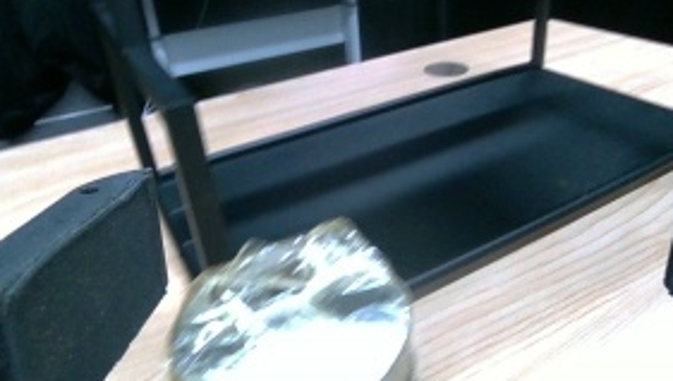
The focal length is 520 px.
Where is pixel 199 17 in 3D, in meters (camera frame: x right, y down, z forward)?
(-0.404, -0.513, 1.534)

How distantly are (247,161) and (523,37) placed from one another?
1.087ft

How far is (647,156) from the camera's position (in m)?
0.262

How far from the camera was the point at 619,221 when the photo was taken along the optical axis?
0.232 m

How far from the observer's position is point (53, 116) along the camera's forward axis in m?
1.651

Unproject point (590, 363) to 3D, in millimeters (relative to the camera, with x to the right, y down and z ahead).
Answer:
(83, 56, 169)

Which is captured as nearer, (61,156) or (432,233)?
(432,233)

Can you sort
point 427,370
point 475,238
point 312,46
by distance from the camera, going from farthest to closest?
point 312,46 → point 475,238 → point 427,370

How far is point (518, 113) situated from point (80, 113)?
1.593m

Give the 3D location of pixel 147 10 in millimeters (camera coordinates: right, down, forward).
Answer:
(-523, -499, 1438)

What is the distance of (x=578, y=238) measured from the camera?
8.88 inches

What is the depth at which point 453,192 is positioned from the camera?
0.255 metres

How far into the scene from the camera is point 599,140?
0.924 ft

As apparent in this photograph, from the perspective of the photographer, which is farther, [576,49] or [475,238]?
[576,49]

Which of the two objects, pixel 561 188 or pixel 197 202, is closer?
pixel 197 202

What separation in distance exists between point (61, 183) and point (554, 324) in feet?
0.910

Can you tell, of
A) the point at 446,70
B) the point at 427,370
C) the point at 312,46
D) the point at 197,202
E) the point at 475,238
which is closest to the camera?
the point at 197,202

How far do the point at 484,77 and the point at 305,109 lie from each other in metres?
0.134

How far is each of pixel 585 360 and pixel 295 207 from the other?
0.475 ft

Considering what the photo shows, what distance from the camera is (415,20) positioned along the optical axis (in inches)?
71.56

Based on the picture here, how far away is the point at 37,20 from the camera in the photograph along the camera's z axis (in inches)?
66.75

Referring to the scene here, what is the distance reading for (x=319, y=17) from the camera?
1.598 m

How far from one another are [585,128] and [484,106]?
6.5cm
